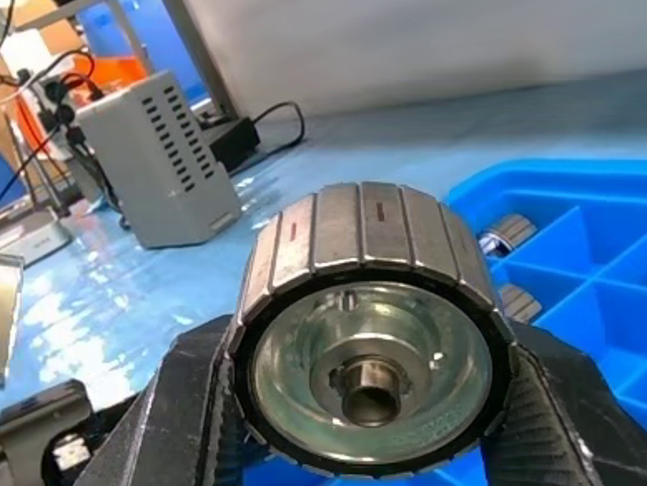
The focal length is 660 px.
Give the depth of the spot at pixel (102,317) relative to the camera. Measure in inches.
24.6 inches.
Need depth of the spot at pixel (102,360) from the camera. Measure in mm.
528 millimetres.
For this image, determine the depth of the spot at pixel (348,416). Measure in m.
0.080 metres.
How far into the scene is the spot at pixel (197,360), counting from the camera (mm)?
78 millimetres.
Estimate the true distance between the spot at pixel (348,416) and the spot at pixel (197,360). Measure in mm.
20 millimetres.
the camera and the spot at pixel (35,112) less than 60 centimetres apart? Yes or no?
No.
